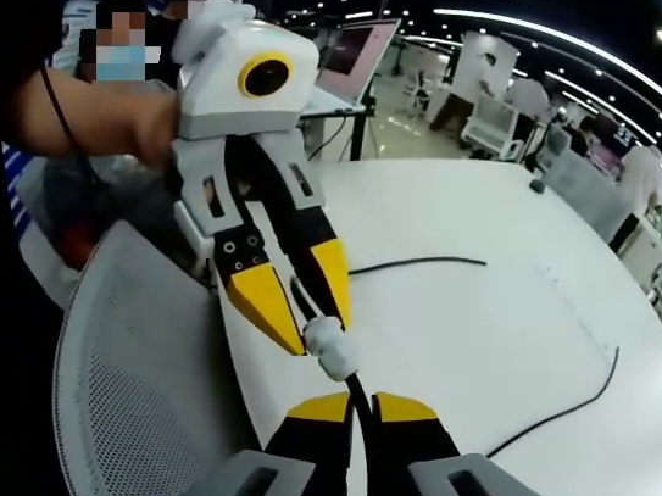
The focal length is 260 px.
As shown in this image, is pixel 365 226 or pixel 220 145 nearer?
pixel 220 145

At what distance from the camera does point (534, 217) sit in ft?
1.875

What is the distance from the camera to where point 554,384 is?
235mm

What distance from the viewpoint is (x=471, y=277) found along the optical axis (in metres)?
0.386

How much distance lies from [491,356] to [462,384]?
68 mm

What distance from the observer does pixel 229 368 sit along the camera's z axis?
278mm

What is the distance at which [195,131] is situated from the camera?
113 mm

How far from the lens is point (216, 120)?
11.4 cm

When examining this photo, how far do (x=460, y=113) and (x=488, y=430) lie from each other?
3832mm

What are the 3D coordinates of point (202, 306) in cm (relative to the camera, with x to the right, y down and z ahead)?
(-17.4, 7.5, 31.1)

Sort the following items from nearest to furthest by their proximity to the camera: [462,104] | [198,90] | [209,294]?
[198,90], [209,294], [462,104]

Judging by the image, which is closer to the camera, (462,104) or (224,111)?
(224,111)

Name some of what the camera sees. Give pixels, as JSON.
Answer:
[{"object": "cable gland", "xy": [333, 347]}]

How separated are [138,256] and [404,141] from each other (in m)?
3.311

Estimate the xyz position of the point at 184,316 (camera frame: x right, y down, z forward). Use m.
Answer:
(-0.178, 0.078, 0.267)

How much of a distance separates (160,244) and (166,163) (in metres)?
0.602

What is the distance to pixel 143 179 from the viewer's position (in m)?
0.485

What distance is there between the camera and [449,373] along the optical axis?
0.871 ft
